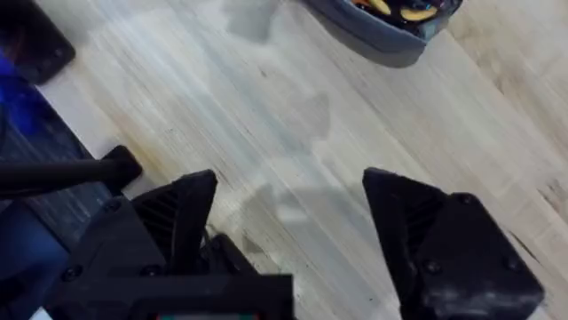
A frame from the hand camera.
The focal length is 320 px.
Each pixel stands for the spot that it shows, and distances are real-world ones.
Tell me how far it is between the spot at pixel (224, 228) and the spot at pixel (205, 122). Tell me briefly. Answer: ~138 mm
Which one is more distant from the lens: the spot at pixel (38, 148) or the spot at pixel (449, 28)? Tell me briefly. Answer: The spot at pixel (38, 148) is the more distant one.
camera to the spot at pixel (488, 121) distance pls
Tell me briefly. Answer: Approximately 406 mm.
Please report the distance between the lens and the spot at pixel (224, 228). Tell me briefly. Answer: The camera is 416 mm from the spot at pixel (224, 228).
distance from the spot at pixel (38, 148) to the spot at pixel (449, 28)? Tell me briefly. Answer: Roughly 1507 mm in a straight line.
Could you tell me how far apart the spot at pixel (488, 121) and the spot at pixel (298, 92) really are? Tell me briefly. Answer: Roughly 241 mm in a straight line.
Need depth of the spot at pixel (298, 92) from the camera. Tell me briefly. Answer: 414 mm.
